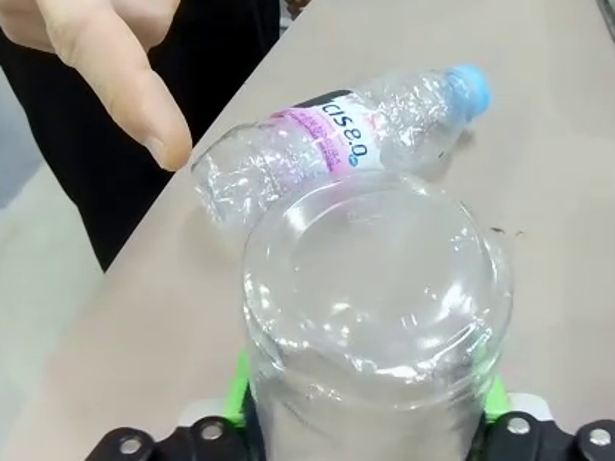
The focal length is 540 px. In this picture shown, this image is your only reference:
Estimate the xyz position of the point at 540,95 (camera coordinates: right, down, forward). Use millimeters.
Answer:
(162, -95, 343)

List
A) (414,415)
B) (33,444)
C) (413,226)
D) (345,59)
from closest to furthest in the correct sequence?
(414,415) → (413,226) → (33,444) → (345,59)

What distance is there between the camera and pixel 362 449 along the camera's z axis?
0.358 ft

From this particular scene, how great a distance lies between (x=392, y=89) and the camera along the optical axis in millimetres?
260

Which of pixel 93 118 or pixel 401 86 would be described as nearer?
pixel 401 86

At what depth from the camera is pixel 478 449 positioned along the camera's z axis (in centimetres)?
10.9

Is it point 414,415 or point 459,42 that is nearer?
point 414,415

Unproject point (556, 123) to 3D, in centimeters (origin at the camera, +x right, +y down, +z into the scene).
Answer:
(16.3, -7.0, 32.1)

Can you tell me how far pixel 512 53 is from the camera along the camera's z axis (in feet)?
1.26

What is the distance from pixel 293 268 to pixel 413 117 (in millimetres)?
158

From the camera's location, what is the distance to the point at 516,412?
0.11m

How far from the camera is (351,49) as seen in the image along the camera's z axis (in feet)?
1.24

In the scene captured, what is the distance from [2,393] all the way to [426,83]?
126.2 cm

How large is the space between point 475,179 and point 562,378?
0.12m

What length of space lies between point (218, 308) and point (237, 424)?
0.12 metres

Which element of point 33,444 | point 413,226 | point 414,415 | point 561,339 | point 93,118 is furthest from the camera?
point 93,118

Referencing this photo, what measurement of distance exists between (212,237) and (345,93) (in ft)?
0.31

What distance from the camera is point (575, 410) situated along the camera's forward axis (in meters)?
0.19

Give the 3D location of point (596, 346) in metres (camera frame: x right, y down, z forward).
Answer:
(0.127, 0.052, 0.210)

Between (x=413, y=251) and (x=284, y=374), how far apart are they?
0.04m

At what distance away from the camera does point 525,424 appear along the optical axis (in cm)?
10.2

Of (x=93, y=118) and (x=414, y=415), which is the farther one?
(x=93, y=118)

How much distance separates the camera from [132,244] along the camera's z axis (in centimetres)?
24.9
